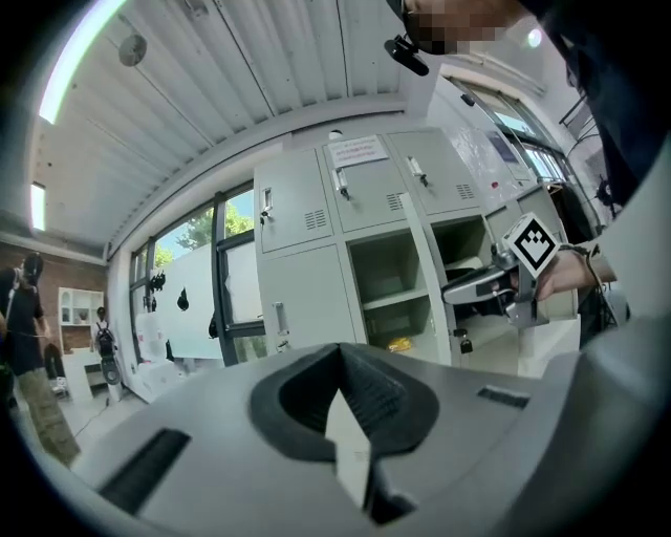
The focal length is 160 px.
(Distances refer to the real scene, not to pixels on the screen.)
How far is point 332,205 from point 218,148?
1666 mm

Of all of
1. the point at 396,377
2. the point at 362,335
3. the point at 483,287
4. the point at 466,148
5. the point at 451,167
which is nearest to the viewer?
the point at 396,377

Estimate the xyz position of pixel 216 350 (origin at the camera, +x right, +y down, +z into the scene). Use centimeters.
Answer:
(-120.8, 84.4, 125.5)

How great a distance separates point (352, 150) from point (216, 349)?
1.95 m

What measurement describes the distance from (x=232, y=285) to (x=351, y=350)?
5.272 ft

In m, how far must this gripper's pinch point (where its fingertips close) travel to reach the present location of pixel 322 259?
0.40

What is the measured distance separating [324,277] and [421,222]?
36.6 cm

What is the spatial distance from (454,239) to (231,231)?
6.296 ft

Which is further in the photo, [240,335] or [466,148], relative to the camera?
[240,335]

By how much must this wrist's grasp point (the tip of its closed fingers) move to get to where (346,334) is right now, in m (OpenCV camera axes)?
(0.022, 0.148, 0.342)

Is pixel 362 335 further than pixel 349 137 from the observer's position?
No

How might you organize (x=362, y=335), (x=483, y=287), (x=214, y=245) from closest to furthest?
(x=483, y=287) < (x=362, y=335) < (x=214, y=245)

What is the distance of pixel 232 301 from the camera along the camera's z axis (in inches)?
52.05

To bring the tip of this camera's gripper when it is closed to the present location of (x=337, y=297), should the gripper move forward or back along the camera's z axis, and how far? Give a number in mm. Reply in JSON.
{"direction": "forward", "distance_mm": 363}

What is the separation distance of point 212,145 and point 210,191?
51.6 cm

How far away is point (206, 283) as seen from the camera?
1377mm

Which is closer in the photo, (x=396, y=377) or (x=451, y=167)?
(x=396, y=377)

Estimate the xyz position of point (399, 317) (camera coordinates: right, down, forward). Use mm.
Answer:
(342, 272, 801)

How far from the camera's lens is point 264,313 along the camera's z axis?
0.49m

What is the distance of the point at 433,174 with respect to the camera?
1.634 ft

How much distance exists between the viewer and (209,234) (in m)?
1.49

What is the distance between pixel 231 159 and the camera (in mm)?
1222

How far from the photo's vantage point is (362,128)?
1.10 metres

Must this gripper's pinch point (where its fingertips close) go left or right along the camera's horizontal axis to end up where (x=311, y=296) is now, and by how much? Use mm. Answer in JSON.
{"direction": "left", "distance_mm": 85}

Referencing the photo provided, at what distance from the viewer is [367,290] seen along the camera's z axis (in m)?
0.80

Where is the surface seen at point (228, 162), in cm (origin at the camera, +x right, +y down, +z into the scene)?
(-108.6, -105.4, 122.4)

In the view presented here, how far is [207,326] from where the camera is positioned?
1.30m
